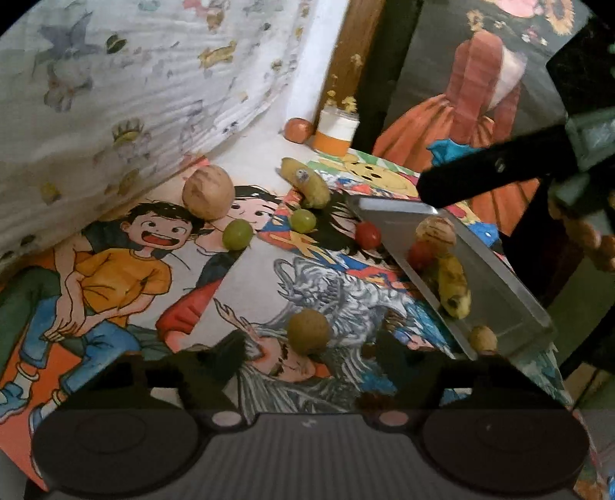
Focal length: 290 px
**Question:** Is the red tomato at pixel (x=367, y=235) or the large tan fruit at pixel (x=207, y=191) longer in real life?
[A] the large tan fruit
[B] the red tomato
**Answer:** A

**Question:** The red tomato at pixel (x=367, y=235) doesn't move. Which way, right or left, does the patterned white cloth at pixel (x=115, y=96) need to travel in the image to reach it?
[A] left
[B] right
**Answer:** B

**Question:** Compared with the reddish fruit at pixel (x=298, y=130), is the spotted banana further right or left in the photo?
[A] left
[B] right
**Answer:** B

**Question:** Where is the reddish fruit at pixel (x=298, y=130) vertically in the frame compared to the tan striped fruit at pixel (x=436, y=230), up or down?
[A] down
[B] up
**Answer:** B

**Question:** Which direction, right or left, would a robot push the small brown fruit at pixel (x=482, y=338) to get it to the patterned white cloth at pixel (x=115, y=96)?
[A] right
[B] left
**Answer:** B

